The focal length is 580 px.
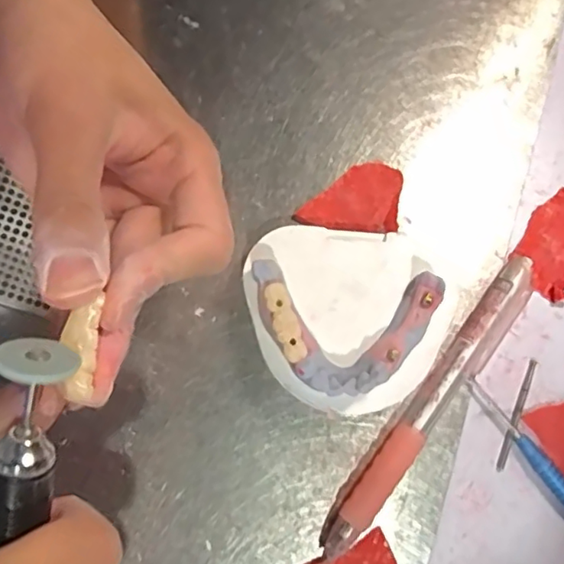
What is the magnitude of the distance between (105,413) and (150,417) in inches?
0.70

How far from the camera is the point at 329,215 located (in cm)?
23.7

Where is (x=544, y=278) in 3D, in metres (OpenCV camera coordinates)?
(0.107, -0.002, 0.236)

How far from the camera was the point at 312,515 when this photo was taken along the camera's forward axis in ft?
0.73

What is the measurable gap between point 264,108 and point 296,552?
0.18 metres

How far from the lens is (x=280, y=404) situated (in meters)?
0.23

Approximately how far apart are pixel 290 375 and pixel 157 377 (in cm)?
5.4

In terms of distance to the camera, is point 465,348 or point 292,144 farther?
point 292,144

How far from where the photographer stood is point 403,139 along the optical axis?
24.4cm

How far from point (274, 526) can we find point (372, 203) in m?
0.13

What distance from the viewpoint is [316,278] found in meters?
0.22

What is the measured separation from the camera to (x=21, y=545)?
0.15 m

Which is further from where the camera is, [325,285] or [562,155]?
[562,155]

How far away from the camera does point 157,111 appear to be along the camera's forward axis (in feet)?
0.63

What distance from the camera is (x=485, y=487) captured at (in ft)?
0.74

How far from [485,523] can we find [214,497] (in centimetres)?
10.3

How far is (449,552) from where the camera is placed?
222mm

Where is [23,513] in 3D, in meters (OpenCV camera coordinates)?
(-0.065, 0.057, 0.149)

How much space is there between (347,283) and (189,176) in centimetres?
7.2

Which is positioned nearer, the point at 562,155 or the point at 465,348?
the point at 465,348

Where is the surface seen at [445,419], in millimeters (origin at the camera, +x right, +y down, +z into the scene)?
(63, 53, 226)
